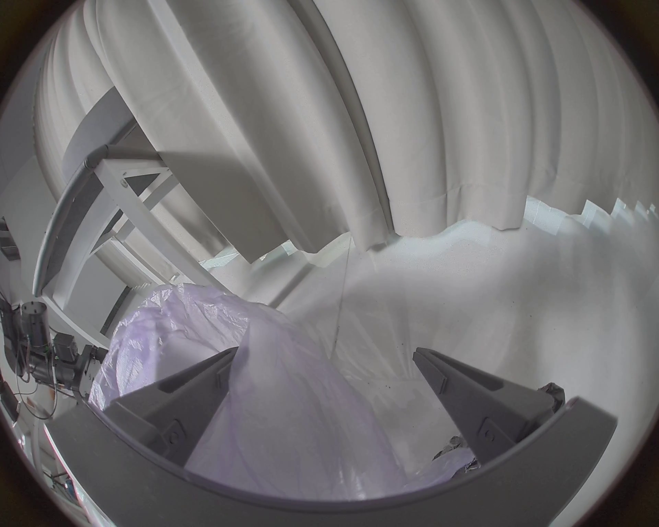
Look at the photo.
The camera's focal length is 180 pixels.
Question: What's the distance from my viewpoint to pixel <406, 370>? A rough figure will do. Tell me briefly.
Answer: Roughly 214 millimetres from the viewpoint.

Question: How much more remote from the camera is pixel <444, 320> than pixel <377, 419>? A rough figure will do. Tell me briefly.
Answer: About 49 millimetres.

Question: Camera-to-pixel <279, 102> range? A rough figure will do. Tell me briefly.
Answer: I'd estimate 215 millimetres.

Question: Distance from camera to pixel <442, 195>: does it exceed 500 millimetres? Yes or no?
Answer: No

